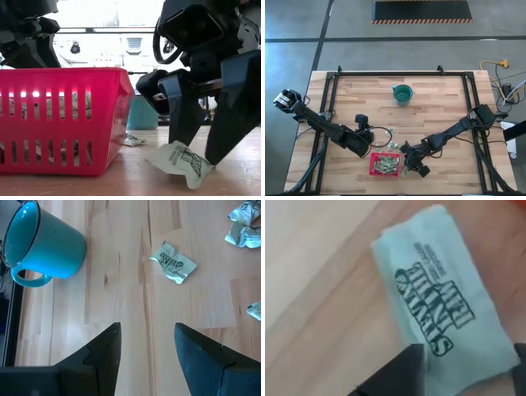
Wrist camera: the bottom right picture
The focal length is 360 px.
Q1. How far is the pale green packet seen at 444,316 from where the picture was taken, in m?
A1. approximately 0.113m

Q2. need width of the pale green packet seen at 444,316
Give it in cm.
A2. approximately 3.1cm

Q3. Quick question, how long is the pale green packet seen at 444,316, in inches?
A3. approximately 2.4in

